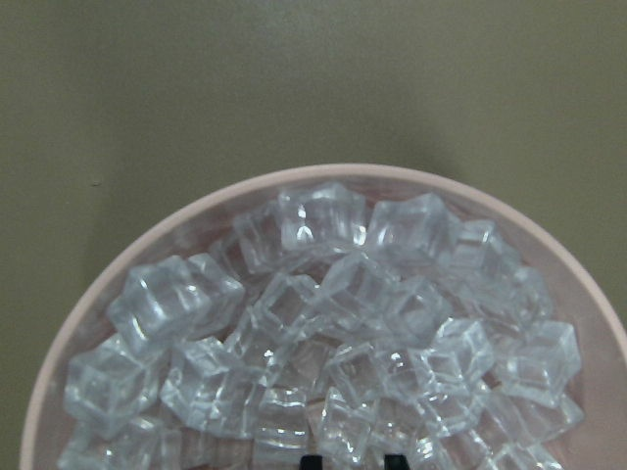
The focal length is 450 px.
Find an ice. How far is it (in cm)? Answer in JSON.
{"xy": [325, 214], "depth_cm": 15.2}
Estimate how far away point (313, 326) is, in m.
0.183
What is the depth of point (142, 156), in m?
0.229
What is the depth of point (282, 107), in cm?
23.1
